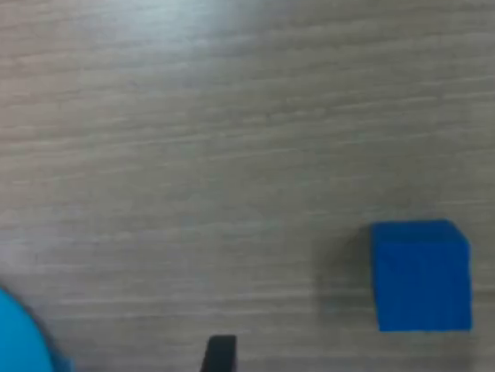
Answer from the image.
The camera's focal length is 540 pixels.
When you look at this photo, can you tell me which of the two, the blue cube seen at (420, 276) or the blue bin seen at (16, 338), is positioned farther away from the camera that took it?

The blue bin.

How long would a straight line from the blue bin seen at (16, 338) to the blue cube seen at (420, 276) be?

~13.3 centimetres.

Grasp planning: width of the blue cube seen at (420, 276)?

~2.6 centimetres.

